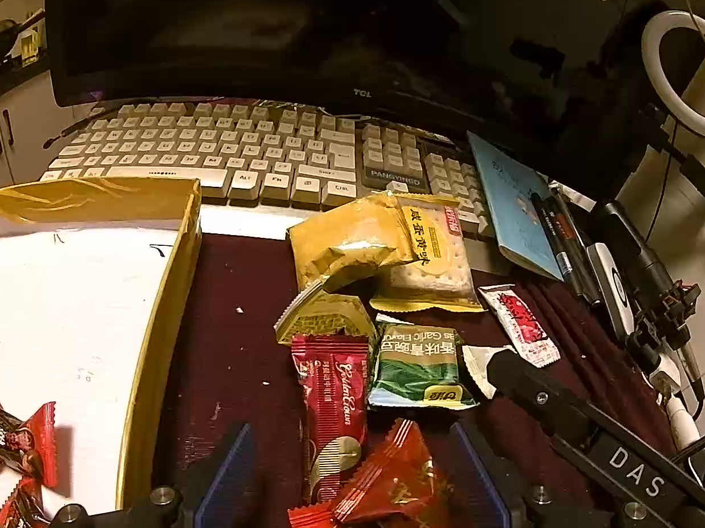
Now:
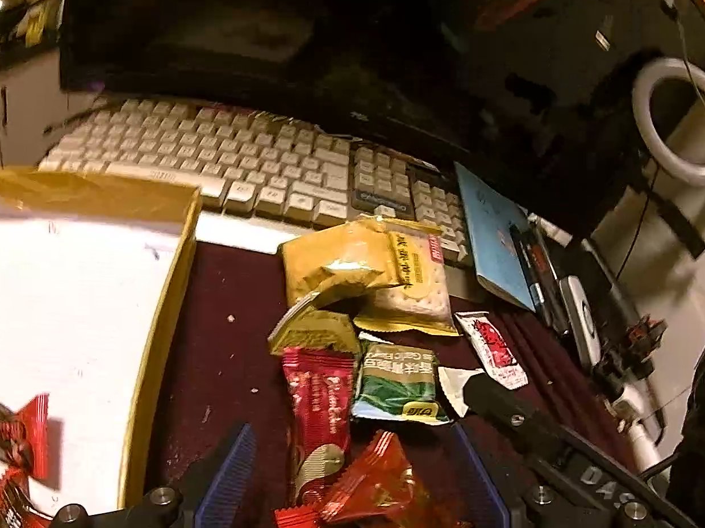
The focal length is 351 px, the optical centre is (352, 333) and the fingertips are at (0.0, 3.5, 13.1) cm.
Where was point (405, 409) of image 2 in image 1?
[427, 394]
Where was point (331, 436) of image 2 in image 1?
[346, 427]
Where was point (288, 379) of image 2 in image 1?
[297, 369]
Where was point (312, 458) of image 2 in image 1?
[326, 452]
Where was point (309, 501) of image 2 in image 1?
[324, 499]
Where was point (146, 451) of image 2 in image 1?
[152, 453]
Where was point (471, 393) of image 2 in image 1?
[495, 373]
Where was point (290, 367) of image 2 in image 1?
[298, 356]
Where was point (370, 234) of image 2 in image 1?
[380, 210]
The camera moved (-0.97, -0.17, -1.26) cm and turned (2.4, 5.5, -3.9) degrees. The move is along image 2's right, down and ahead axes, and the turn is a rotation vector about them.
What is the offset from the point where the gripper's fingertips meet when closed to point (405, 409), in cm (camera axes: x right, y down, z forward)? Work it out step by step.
Match in image 1: (427, 394)
Lens distortion: small
With the camera's turn undone = (427, 394) rotated by (-2.4, -5.5, 3.9) degrees = (388, 412)
Shift in x = 388 - 405 = -17 px
Pixels from centre = 388 - 352 = 36 px
Depth = (focal length * move right - pixels from centre * move ahead) / shift = (351 * (-0.97) - 36 * (-1.26)) / (-17) = (-340.47 - (-45.36)) / (-17) = -295.11 / (-17) = 17.4 cm
Right of the camera: about 2.7 cm
Down from the camera: about 3.9 cm
Offset = (right, down, depth) - fingertips = (2.7, 3.9, 17.4) - (0.0, 3.5, 13.1) = (2.7, 0.4, 4.3) cm
Is that point where the fingertips would close? no
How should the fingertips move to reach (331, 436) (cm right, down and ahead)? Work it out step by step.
Match in image 1: (346, 427)
Lens distortion: small
With the camera's turn undone = (346, 427) rotated by (-2.4, -5.5, 3.9) degrees = (305, 442)
Shift in x = 305 - 331 = -26 px
Pixels from centre = 305 - 352 = -47 px
Depth = (focal length * move right - pixels from centre * move ahead) / shift = (351 * (-0.97) - (-47) * (-1.26)) / (-26) = (-340.47 - 59.22) / (-26) = -399.69 / (-26) = 15.4 cm
Right of the camera = (x - centre x) * depth / focal length = (331 - 352) * 15.4 / 351 = -0.9 cm
Down from the camera = (y - centre y) * depth / focal length = (436 - 333) * 15.4 / 351 = 4.5 cm
Offset = (right, down, depth) - fingertips = (-0.9, 4.5, 15.4) - (0.0, 3.5, 13.1) = (-0.9, 1.0, 2.3) cm
Is that point where the fingertips would close? no
